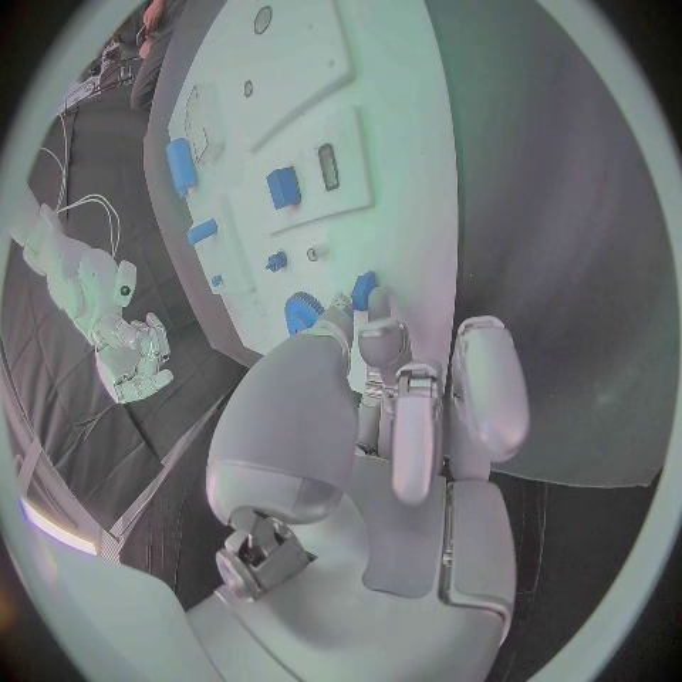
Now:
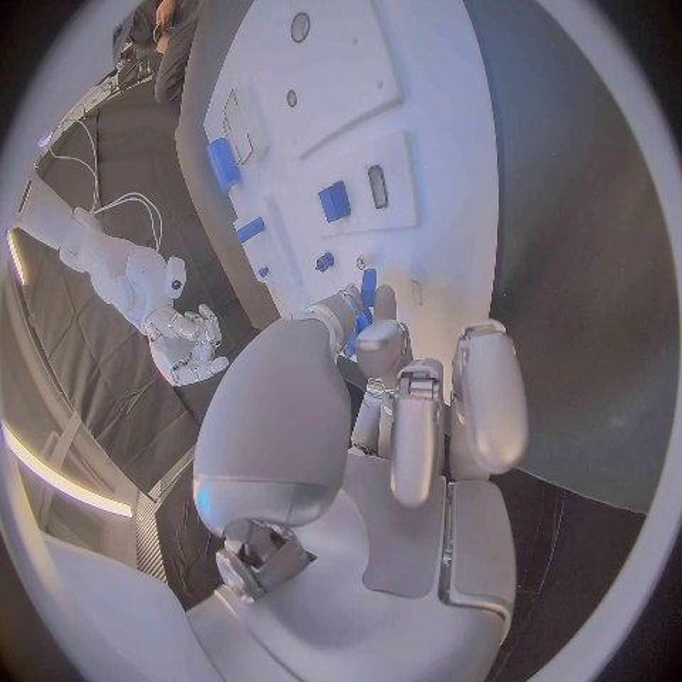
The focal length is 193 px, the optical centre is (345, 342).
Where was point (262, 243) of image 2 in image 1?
[214, 248]
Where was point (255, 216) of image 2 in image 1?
[207, 218]
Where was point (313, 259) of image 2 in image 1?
[264, 258]
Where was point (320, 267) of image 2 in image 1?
[271, 266]
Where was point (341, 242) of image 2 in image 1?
[293, 235]
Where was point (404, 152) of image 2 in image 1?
[355, 126]
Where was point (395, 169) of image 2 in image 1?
[346, 145]
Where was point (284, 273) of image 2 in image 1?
[237, 279]
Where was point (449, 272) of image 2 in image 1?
[408, 253]
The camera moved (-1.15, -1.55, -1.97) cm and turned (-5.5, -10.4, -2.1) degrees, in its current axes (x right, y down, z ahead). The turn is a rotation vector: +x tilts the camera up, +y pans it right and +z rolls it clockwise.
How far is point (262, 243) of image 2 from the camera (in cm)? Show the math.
Match in image 1: (214, 248)
Lens distortion: too large to triangulate
Estimated depth ≈ 26.1 cm
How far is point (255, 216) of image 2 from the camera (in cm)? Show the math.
Match in image 1: (207, 218)
Lens distortion: too large to triangulate
Estimated depth ≈ 23.4 cm
